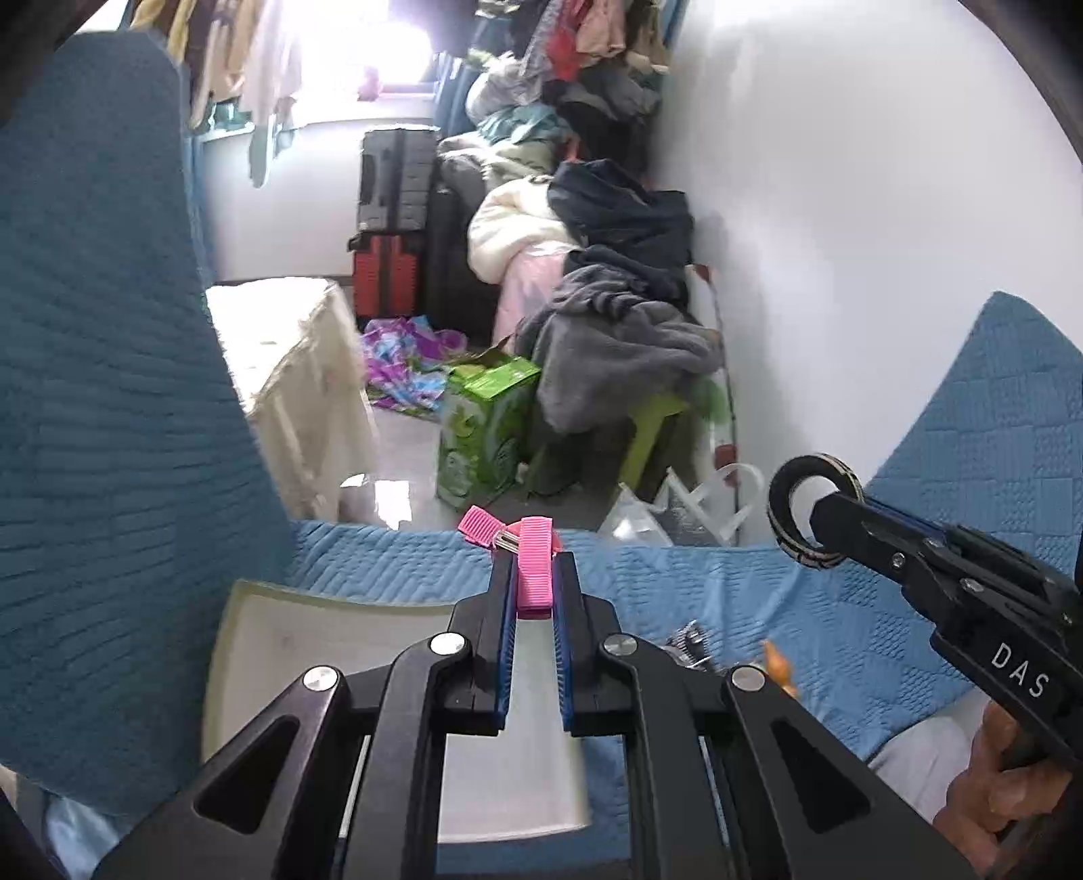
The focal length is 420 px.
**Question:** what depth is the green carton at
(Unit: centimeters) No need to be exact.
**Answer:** The distance from the camera to the green carton comes out to 78 cm.

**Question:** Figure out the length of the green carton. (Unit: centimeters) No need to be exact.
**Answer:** The true length of the green carton, not its pixel size, is 36 cm.

